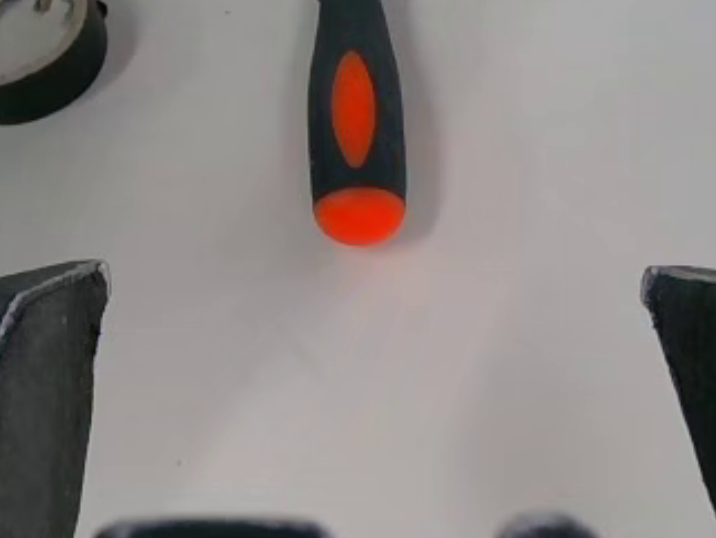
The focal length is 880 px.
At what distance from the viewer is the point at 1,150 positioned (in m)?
0.25

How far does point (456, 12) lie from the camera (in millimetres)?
261

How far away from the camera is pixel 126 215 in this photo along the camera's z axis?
0.788 feet

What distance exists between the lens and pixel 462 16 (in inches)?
10.26

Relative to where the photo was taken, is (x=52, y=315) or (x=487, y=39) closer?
(x=52, y=315)

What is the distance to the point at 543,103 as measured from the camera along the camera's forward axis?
0.818ft

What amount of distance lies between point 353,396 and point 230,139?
0.08 m

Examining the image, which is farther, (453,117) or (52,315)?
(453,117)

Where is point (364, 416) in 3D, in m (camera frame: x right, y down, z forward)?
(0.002, 0.035, 0.213)

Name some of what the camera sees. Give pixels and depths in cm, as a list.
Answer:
- roll (16, 27): 26.4 cm
- screwdriver (355, 114): 23.7 cm

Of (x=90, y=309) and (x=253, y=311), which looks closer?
(x=90, y=309)

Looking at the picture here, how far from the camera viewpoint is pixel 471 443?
208 mm

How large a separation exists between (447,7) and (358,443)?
0.433ft

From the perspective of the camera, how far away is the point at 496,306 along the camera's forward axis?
0.735 feet

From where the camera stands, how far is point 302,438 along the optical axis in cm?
21.2

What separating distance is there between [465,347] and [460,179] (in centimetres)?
4.7

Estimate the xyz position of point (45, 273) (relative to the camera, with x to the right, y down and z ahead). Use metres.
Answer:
(-0.032, 0.000, 0.091)
